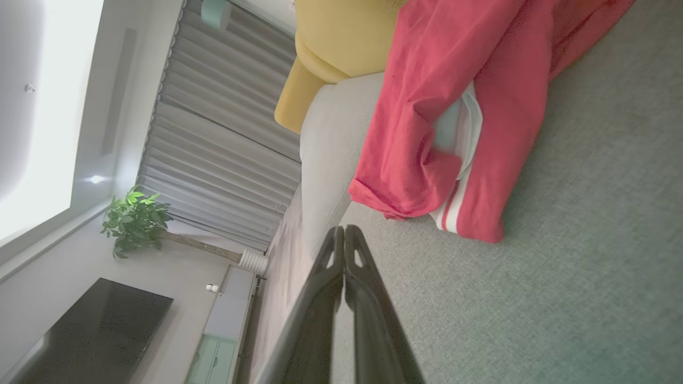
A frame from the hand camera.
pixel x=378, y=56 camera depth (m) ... 0.71
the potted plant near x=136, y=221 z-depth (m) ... 3.04
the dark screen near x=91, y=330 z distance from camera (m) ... 2.07
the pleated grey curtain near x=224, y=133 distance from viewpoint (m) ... 3.61
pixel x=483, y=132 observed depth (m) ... 0.16
